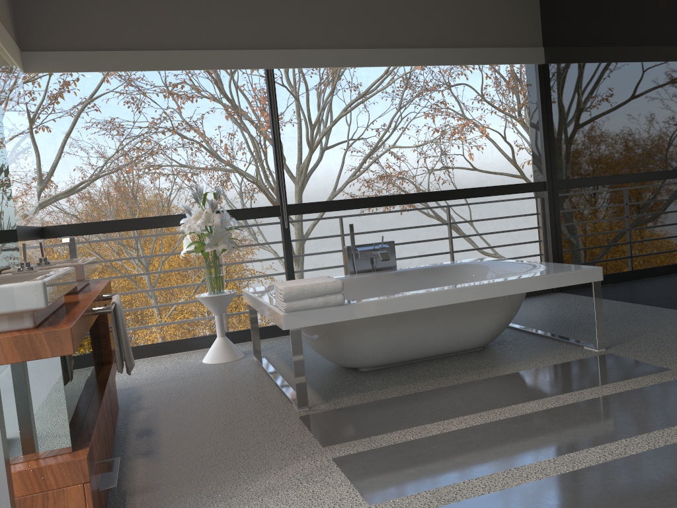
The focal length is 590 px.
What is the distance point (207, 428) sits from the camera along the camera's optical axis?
2823mm

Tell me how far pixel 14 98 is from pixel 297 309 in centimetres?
375

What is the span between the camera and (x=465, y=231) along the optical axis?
7076 mm

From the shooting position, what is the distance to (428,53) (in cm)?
515

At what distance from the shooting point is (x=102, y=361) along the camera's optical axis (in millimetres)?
3008

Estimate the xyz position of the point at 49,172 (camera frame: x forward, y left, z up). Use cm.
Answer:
(1537, 757, 199)

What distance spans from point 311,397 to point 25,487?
5.32 ft

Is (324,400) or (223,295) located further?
(223,295)

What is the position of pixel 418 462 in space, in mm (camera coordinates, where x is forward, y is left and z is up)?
(2234, -306, -815)

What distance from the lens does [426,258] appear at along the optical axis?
22.4 ft

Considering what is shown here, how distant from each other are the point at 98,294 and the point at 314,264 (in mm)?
3696

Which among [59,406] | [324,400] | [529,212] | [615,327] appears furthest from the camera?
[529,212]

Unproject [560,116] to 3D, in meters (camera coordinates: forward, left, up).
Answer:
(5.39, -2.05, 1.21)

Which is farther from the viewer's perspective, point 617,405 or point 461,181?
point 461,181

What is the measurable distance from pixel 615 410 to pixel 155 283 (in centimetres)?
3687

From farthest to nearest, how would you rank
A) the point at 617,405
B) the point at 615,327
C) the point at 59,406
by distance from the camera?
the point at 615,327
the point at 617,405
the point at 59,406

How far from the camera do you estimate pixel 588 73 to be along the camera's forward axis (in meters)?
5.01

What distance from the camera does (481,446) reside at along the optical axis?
2.32 metres

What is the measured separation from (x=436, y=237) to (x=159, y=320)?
32197 millimetres

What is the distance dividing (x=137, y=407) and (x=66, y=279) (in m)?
1.33

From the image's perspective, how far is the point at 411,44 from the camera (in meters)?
5.11

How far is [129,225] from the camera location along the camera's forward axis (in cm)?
447

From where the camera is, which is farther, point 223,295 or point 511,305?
point 223,295
